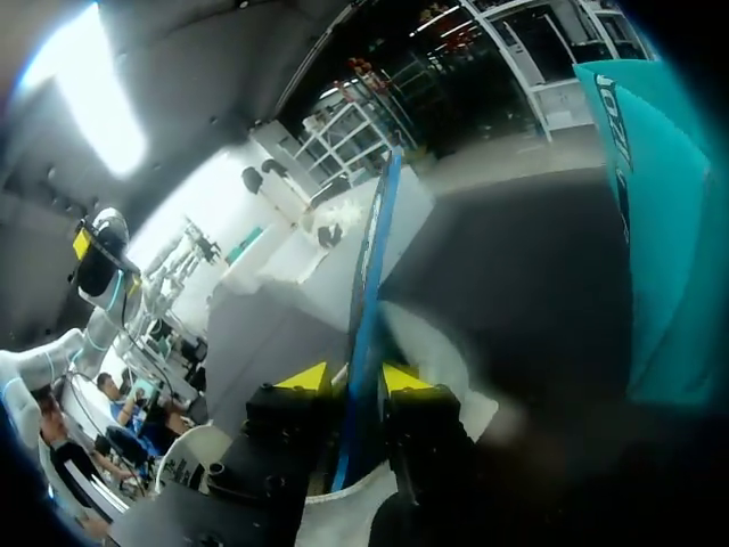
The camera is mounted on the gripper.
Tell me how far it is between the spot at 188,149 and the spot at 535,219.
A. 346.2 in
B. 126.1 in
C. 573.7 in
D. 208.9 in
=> D
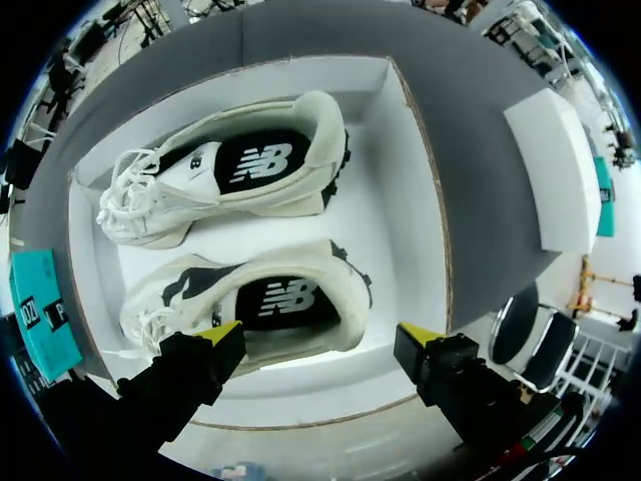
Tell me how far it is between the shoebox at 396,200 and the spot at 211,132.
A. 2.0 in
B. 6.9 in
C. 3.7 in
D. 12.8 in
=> B
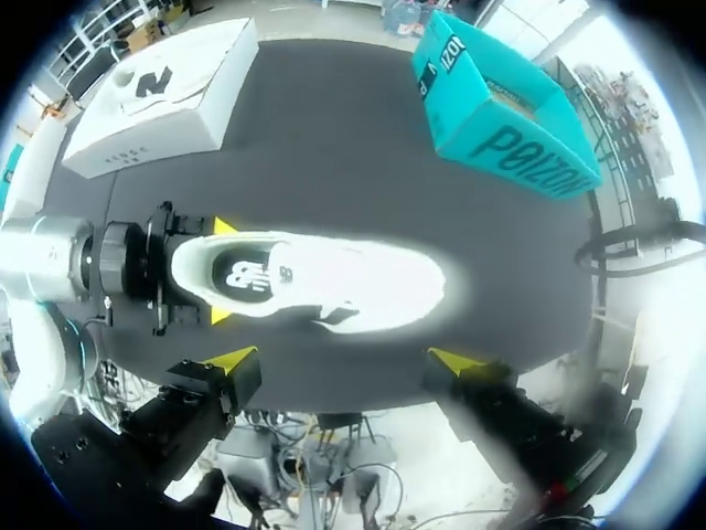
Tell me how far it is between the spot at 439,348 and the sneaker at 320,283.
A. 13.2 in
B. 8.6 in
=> B
